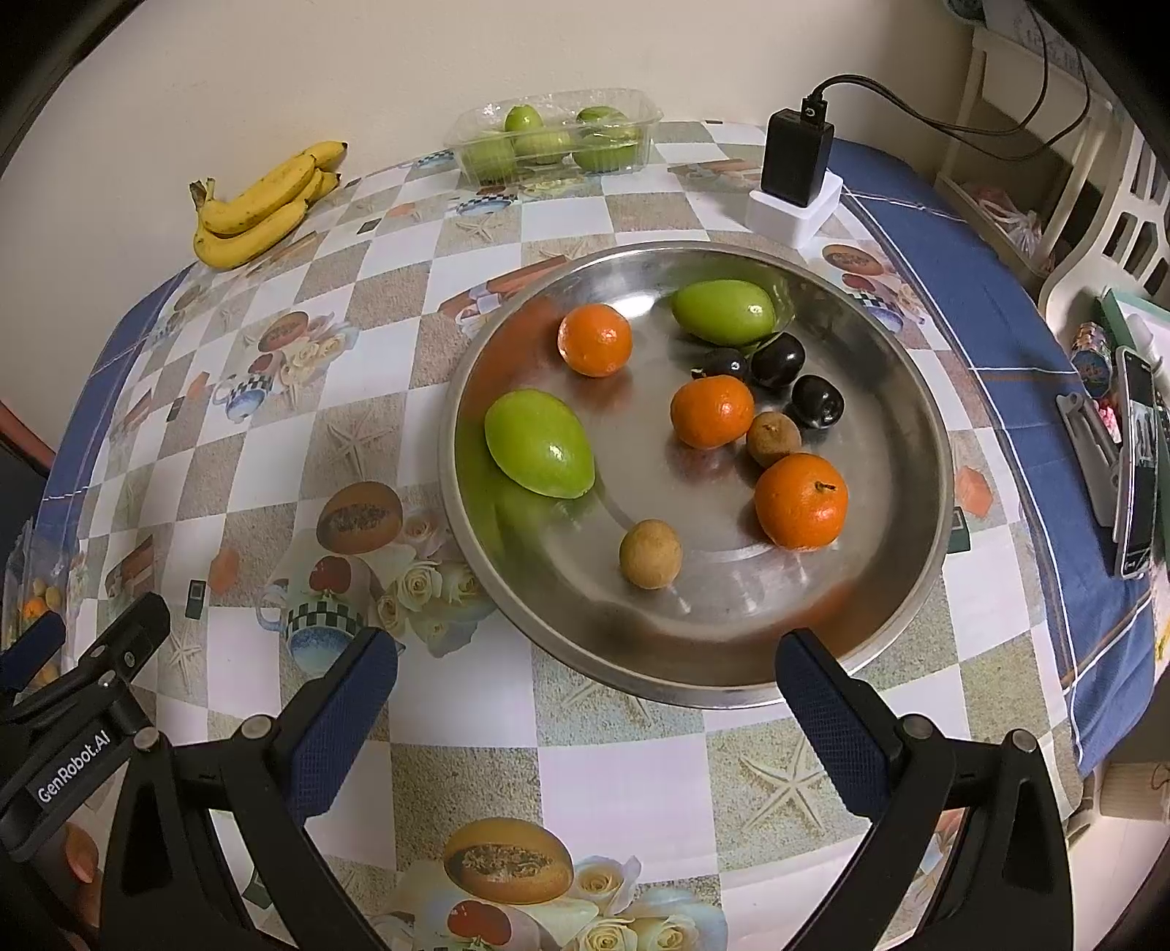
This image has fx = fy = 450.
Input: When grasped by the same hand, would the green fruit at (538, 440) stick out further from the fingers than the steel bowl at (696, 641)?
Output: no
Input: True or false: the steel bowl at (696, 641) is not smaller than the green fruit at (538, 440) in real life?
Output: true
